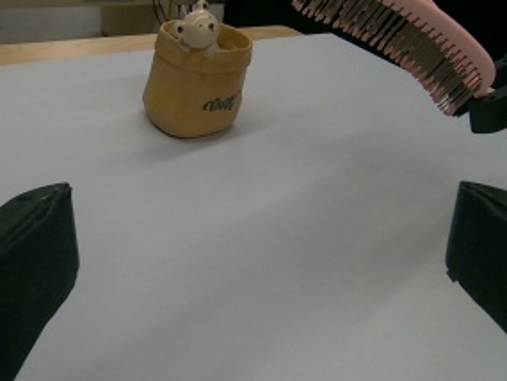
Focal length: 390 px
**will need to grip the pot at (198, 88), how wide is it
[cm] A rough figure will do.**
7 cm

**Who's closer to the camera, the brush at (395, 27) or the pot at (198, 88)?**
the brush

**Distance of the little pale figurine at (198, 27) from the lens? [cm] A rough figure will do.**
26 cm

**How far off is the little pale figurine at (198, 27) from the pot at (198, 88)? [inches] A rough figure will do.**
2 in

